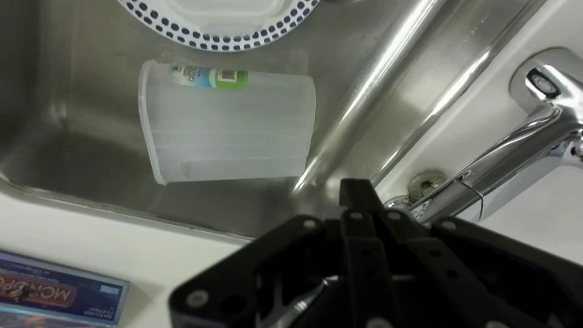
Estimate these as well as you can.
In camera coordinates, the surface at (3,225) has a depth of 41.6cm.
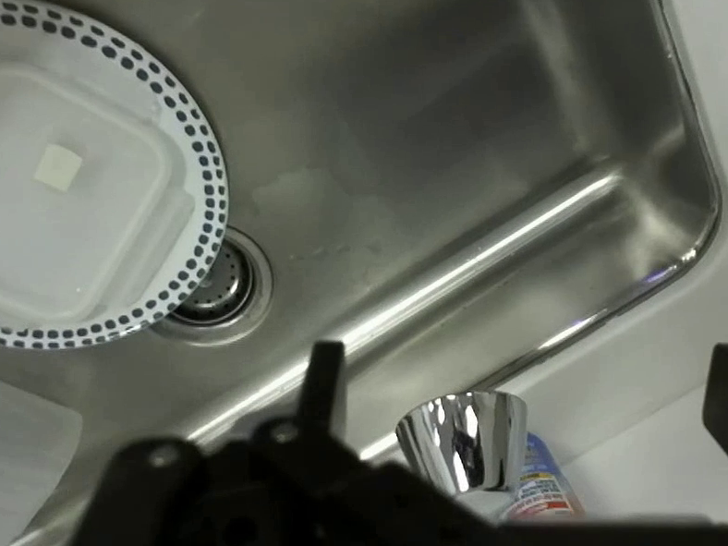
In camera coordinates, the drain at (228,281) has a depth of 56.6cm.
